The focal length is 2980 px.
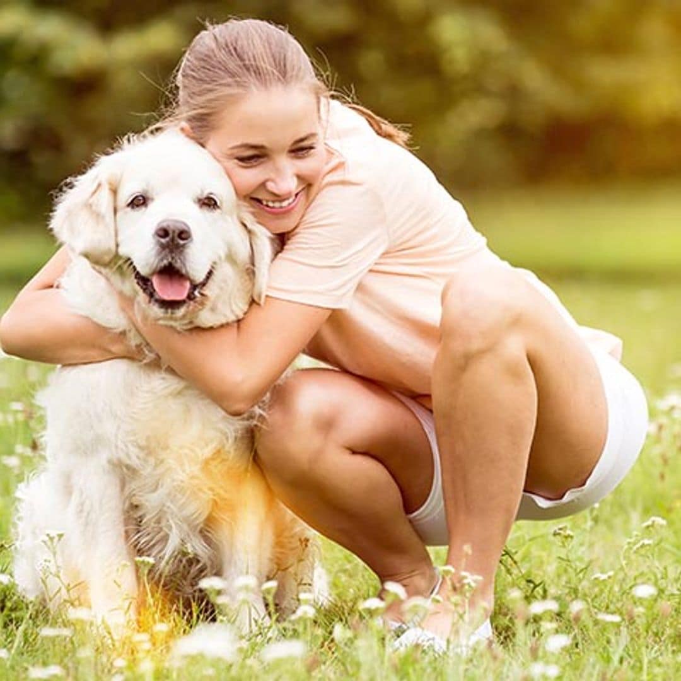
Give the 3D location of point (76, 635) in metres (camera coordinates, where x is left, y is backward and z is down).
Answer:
(0.54, -6.08, 0.60)

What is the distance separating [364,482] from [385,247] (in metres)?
0.54

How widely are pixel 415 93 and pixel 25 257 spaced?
4.20 meters

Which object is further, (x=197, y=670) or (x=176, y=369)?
(x=176, y=369)

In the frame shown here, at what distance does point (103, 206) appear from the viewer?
21.1 ft

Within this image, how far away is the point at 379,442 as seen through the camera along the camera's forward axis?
6867 millimetres

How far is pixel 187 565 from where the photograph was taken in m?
7.16

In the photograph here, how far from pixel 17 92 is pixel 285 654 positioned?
22.5 metres

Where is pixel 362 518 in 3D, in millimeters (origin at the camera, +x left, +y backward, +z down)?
(-52, -6910, 413)

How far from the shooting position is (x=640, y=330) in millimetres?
17328

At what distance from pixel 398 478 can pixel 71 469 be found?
31.0 inches

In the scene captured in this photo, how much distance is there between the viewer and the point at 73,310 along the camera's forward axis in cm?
682

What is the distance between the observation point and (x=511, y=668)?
566cm

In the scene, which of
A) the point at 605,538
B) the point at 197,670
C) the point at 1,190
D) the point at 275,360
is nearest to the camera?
the point at 197,670

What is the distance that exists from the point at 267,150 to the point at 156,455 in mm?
800

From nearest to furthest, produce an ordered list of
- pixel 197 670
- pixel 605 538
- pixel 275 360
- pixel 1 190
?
pixel 197 670 → pixel 275 360 → pixel 605 538 → pixel 1 190

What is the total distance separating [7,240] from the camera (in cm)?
3331

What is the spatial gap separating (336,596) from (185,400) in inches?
34.5

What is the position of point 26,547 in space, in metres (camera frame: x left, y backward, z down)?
(0.76, -7.24, 0.50)

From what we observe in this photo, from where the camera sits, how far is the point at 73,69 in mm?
25500

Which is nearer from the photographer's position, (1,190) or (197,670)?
(197,670)

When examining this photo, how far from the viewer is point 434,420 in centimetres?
675

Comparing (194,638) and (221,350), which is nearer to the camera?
(194,638)
